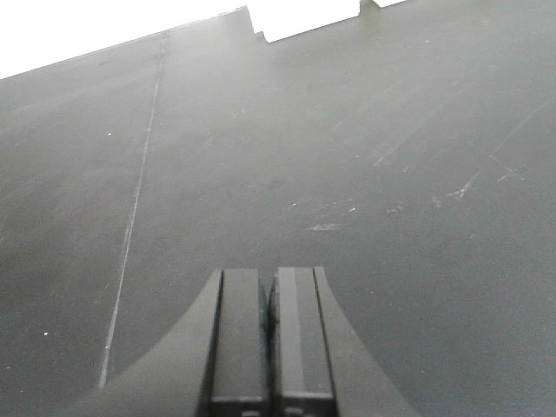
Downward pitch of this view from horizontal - 41 degrees
